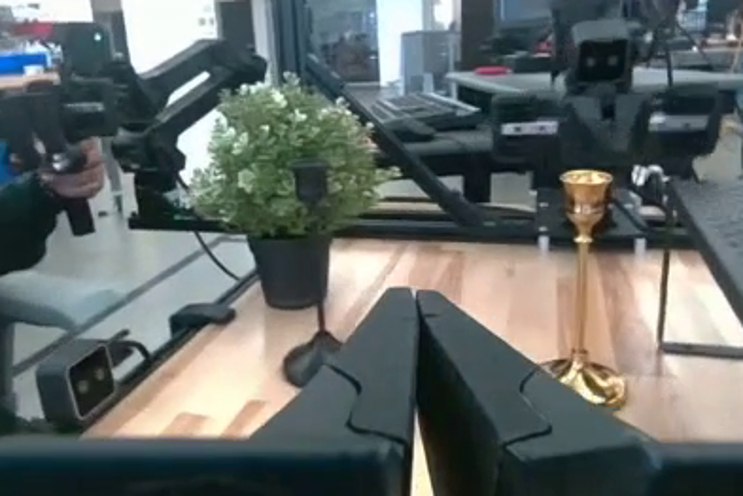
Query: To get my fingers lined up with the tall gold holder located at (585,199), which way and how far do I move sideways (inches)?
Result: right: 5.4 inches
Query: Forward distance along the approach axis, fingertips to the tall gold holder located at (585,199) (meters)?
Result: 0.277 meters
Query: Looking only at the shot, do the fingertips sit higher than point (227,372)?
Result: yes
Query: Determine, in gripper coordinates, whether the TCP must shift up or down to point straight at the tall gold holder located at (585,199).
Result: down
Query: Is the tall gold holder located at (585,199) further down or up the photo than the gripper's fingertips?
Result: up
